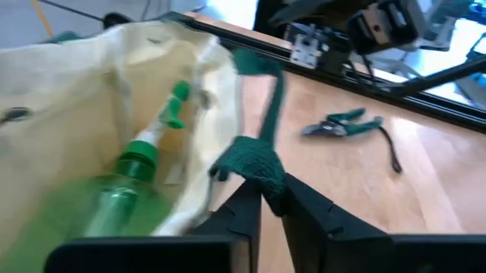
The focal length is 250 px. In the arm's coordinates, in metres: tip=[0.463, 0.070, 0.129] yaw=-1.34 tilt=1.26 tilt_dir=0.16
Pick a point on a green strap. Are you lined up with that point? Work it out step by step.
Green strap: pixel (260, 161)
Spot straight below the gripper: (267, 181)
Error right in the picture ≈ -0.007 m
Error up in the picture ≈ -0.005 m, ignoring height (the point only appears above the landing spot because of the viewpoint)
Picture right, in the arm's axes = (cos(yaw), sin(yaw)) = (cos(-1.34), sin(-1.34)) = (0.229, -0.973)
Picture up, in the arm's axes = (-sin(yaw), cos(yaw)) = (0.973, 0.229)
Move = error right * picture right + error up * picture up = -0.007 * (0.229, -0.973) + (-0.005) * (0.973, 0.229) = (-0.006, 0.006) m
Target = tip + move = (0.463, 0.070) + (-0.006, 0.006) = (0.457, 0.076) m
Length of the move = sqrt((-0.006)^2 + 0.006^2) = 0.008 m
Lined up (within 0.02 m)? 0.008 < 0.02, so yes
